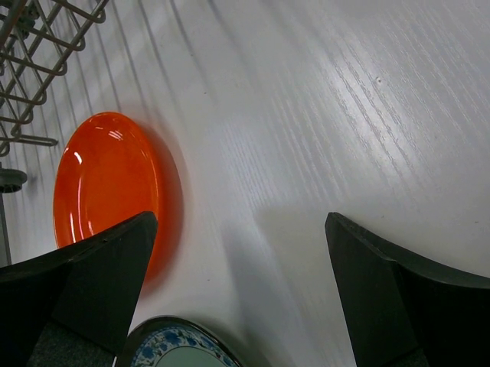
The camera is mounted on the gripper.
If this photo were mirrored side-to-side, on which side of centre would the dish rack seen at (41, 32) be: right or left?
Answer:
Right
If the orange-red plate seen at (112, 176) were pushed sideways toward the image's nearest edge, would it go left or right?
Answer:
Left
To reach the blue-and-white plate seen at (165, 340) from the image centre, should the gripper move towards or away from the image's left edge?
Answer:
Towards
